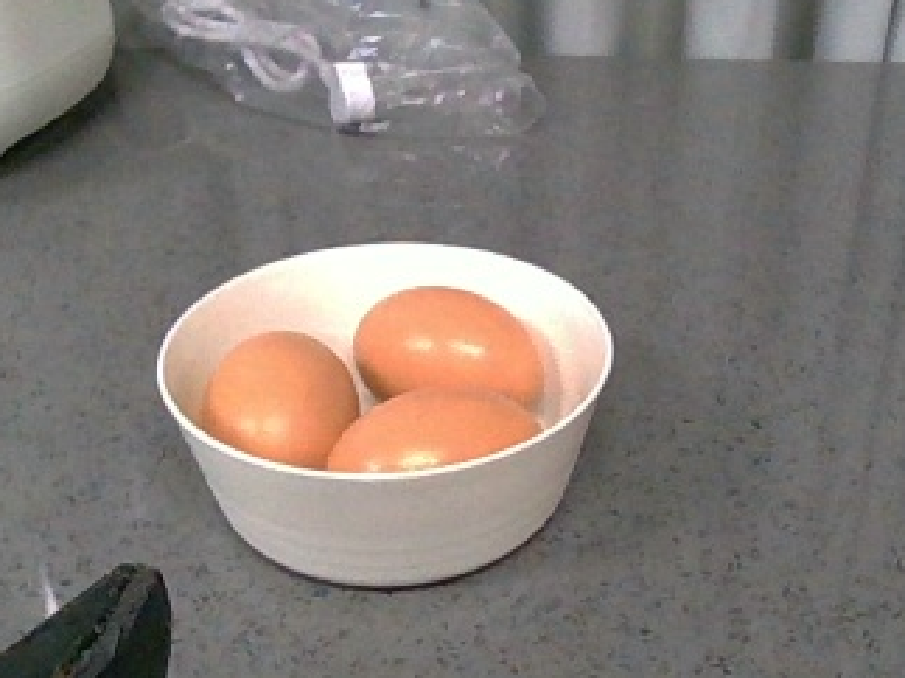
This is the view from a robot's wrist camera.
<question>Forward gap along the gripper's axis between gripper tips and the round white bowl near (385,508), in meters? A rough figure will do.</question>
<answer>around 0.13 meters</answer>
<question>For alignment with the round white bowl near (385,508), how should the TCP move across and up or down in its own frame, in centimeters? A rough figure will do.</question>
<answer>left: 4 centimeters, down: 9 centimeters</answer>
